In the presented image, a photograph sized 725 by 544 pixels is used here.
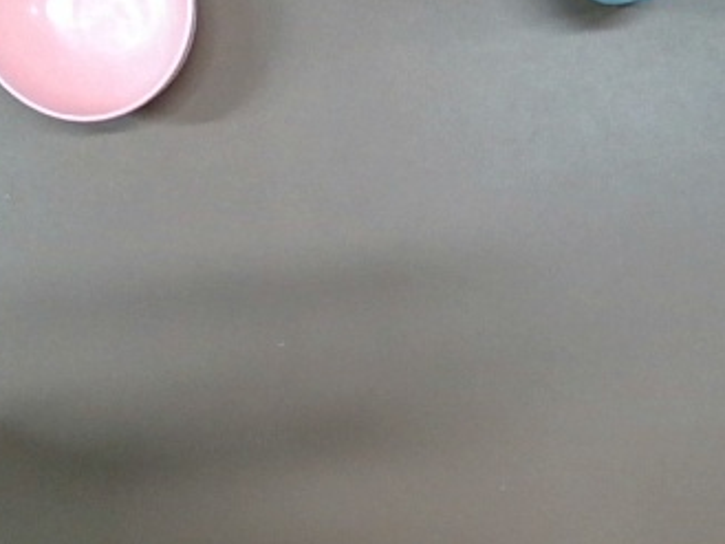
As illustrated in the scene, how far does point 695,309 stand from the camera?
532 millimetres

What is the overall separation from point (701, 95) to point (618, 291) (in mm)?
130

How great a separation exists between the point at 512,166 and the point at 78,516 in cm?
38.7

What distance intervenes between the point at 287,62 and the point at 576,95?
0.593 feet

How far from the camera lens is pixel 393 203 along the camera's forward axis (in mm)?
550

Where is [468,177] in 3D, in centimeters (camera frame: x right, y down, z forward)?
(6.8, -5.9, 54.2)

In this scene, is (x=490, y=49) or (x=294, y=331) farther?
(x=294, y=331)

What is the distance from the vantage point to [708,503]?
54.6cm

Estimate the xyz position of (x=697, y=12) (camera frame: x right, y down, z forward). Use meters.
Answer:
(0.202, -0.157, 0.511)

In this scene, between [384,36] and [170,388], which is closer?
[384,36]

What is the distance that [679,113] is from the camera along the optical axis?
51.9 cm

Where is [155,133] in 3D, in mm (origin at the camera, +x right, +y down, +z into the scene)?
(-131, -88, 566)

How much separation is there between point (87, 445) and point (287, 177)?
0.773 feet

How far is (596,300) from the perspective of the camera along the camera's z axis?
1.771ft

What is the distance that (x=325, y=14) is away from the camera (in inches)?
21.34

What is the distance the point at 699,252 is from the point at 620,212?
0.057 m

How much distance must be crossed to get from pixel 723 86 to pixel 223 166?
0.316 metres

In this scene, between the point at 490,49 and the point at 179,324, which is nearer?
the point at 490,49

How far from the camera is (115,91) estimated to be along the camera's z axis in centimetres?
54.6

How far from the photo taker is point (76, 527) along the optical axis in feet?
2.003

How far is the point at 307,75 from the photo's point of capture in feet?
1.799
